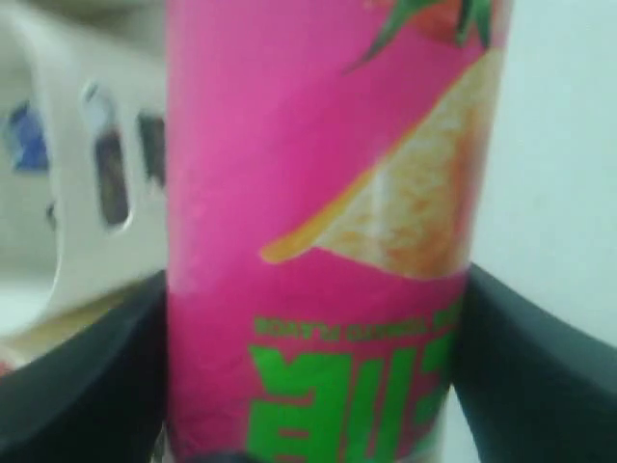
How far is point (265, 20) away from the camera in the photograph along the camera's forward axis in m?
0.070

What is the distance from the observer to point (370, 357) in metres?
0.081

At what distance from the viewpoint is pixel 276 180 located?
74 mm

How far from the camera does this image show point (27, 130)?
1.085 feet

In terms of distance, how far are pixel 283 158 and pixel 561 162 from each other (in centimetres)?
23.5

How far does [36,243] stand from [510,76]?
0.357 meters

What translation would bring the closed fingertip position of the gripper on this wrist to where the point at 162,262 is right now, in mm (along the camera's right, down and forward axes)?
(-92, 1, 178)

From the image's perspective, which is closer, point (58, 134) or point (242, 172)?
point (242, 172)

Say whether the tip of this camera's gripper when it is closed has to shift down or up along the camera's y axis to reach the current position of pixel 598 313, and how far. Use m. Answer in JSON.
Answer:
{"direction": "down", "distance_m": 0.023}

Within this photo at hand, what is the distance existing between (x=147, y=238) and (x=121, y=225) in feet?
0.091

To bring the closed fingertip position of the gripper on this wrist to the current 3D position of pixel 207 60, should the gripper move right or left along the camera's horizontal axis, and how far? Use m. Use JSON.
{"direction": "left", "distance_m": 0.017}

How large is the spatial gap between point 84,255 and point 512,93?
23.9cm

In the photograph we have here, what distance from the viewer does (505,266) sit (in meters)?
0.273

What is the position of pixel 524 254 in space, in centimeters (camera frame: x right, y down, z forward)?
(12.3, 2.5, 26.9)

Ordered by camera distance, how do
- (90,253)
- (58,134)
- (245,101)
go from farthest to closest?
(90,253), (58,134), (245,101)

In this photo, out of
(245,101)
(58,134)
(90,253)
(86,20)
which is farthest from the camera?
(86,20)

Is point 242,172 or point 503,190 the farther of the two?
point 503,190

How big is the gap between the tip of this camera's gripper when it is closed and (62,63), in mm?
168

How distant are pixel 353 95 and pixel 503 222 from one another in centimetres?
22.8

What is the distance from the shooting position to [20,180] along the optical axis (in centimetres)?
39.2

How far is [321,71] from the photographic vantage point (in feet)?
0.230

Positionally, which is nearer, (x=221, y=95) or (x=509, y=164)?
(x=221, y=95)

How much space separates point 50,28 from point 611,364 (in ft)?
0.764

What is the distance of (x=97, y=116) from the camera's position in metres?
0.228

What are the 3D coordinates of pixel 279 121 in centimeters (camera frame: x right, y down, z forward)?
(-0.4, -1.4, 7.2)

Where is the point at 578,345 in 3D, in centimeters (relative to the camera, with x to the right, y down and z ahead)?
(4.5, 2.2, 7.9)

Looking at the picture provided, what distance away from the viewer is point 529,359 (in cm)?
8.1
